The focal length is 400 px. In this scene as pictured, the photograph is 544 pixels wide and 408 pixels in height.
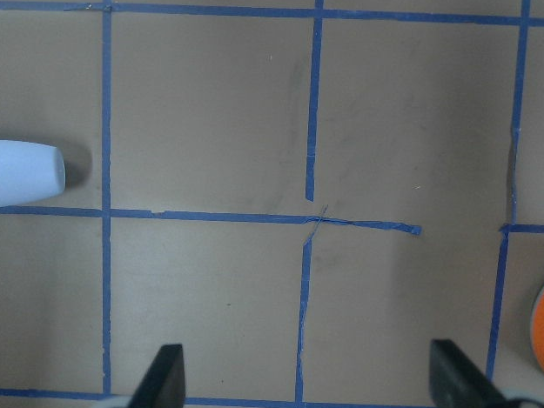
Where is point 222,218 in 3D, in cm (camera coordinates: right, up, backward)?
(-6.0, -1.8, -48.7)

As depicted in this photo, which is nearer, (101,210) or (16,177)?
(16,177)

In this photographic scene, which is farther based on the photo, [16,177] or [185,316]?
[185,316]

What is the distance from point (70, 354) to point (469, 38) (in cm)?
61.2

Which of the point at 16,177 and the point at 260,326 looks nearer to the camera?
the point at 16,177

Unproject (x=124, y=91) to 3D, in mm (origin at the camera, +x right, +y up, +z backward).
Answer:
(-172, 132, -475)

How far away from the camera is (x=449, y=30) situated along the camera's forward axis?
465mm

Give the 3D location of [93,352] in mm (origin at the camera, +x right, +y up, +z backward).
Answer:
(-222, -186, -503)

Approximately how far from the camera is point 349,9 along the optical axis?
46.5 cm

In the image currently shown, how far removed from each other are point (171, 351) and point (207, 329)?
1.235ft

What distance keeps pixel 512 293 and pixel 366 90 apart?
30.4cm

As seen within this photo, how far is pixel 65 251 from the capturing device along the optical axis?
49.2 cm

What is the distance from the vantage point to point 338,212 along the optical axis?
1.590ft

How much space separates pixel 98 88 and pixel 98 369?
1.130 ft

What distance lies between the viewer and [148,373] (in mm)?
123

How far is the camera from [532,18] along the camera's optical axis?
46.3cm

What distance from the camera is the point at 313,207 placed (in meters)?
0.484

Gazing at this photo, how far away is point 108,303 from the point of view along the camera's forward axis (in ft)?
1.632

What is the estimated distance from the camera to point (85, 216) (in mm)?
489

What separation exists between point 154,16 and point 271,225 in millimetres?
279

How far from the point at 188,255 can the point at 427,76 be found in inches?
13.91
